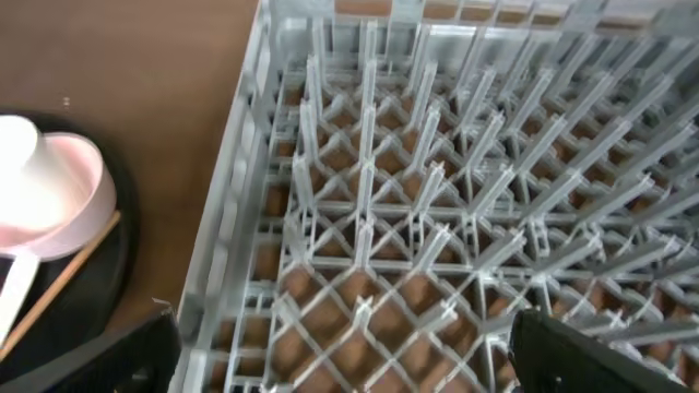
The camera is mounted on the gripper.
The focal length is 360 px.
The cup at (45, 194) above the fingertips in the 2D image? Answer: Yes.
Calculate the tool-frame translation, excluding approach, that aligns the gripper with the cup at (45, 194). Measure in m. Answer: Move the gripper 0.252 m to the left and 0.050 m down.
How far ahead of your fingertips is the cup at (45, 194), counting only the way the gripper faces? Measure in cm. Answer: 19.3 cm in the pointing direction.
